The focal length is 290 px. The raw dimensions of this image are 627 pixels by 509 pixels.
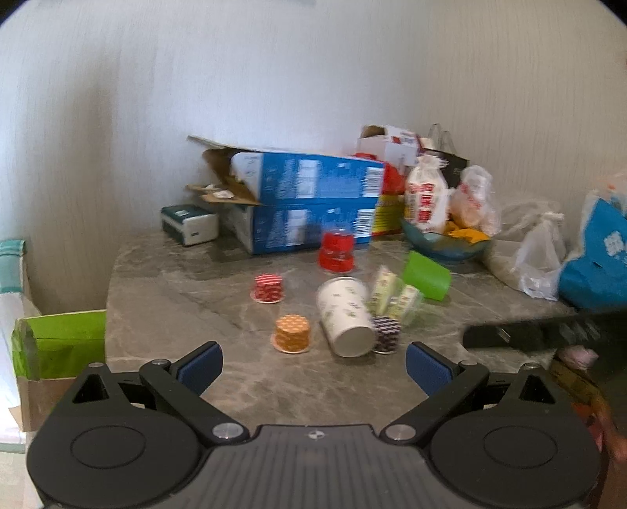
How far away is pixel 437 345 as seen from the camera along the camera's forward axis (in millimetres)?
373

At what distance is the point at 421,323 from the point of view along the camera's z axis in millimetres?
419

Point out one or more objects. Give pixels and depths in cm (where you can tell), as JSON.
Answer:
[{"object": "white paper cup", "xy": [345, 319], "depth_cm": 32.3}, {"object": "green box", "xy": [59, 341]}, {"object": "table", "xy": [176, 298], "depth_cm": 41.6}, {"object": "red cup", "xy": [337, 251], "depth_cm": 53.7}, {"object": "green plastic cup", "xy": [427, 275], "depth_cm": 46.2}]

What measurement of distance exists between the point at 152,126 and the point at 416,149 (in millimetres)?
818

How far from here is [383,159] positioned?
83.7 cm

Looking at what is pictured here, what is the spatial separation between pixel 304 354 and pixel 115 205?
604mm

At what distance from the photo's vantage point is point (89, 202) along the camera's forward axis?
0.54 metres

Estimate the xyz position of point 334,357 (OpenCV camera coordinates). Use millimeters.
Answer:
(25, 96, 339)

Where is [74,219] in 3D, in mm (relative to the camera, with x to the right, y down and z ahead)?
(-591, -145, 532)

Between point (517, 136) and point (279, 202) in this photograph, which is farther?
point (517, 136)

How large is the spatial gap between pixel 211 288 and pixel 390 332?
284 millimetres

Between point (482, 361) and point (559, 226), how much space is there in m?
0.57

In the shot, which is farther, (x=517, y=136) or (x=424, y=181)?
(x=517, y=136)

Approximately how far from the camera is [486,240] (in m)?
0.60

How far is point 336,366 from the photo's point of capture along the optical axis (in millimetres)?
325

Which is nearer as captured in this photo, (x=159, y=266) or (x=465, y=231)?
(x=159, y=266)

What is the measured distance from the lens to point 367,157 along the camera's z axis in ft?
2.58

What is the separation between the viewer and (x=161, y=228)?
0.68 m
